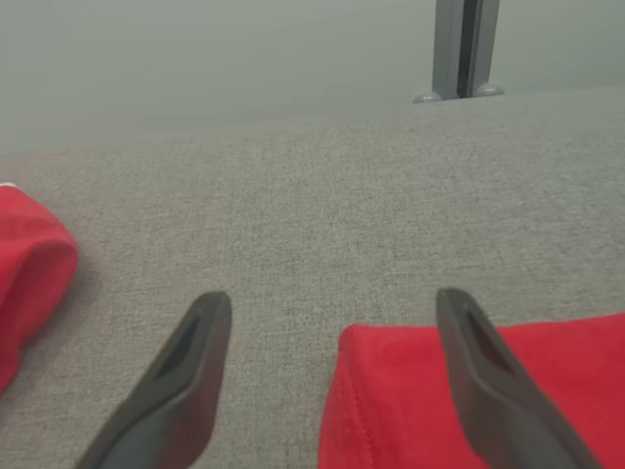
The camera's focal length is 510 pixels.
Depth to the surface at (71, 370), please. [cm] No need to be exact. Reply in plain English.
From the lens, the surface at (71, 370) is about 19cm away.

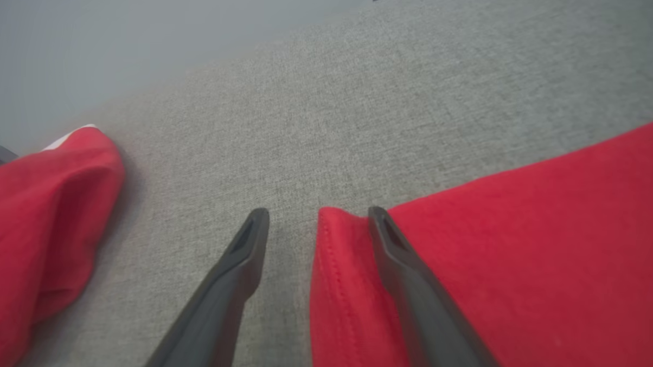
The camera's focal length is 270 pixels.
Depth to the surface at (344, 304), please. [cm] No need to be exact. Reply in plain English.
From the lens, the surface at (344, 304) is about 8cm away.

